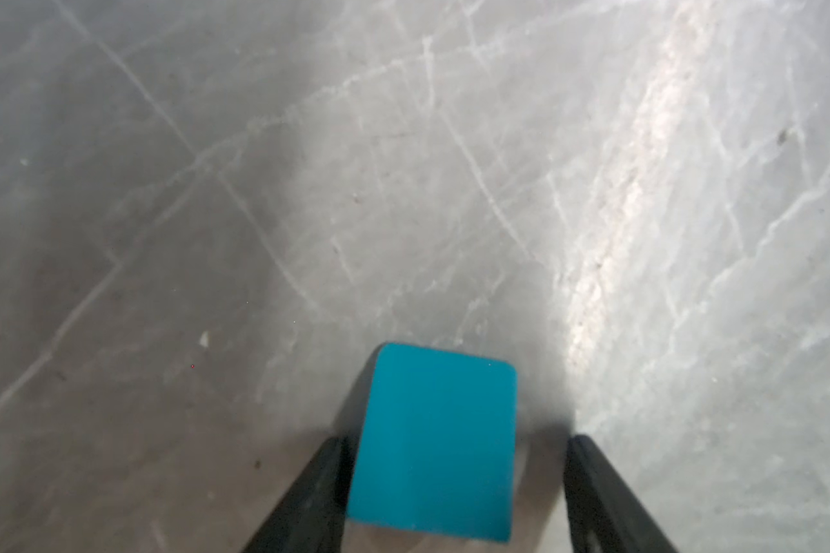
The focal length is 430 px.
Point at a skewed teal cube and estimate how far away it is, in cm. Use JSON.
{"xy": [433, 465], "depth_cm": 8.3}
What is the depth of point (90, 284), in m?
0.090
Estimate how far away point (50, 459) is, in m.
0.097
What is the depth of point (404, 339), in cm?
9.3
